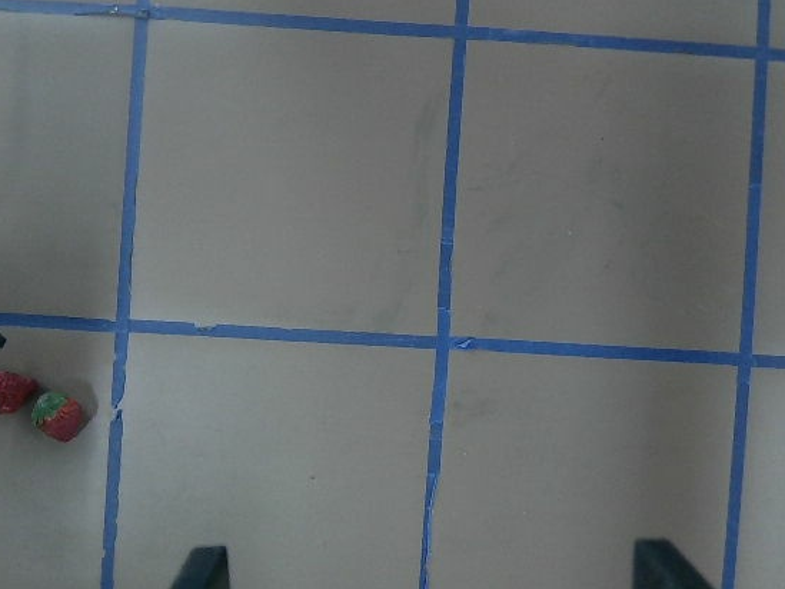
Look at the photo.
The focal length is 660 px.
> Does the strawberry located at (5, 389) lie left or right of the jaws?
left
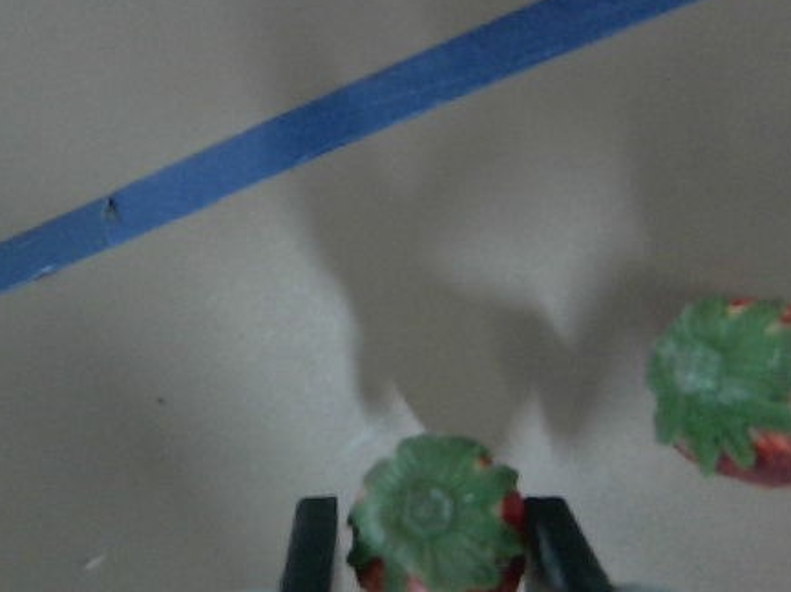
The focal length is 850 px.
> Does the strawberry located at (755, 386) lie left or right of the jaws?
right
